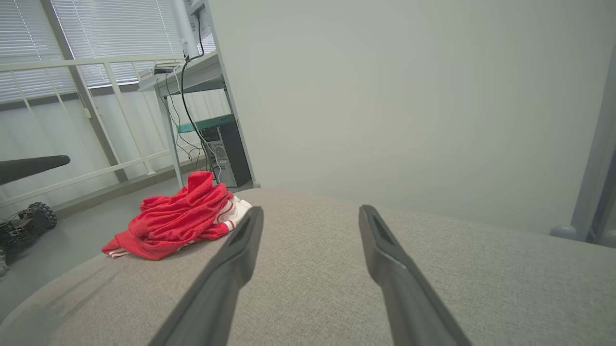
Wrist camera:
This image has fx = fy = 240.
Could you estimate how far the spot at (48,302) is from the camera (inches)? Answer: 11.3 in.
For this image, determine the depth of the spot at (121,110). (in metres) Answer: 1.907 m.
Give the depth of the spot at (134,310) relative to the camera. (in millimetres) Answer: 239 mm.
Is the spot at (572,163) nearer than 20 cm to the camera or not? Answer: No.
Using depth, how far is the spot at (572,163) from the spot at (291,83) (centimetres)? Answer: 66.3 cm.
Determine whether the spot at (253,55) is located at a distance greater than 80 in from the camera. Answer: No.
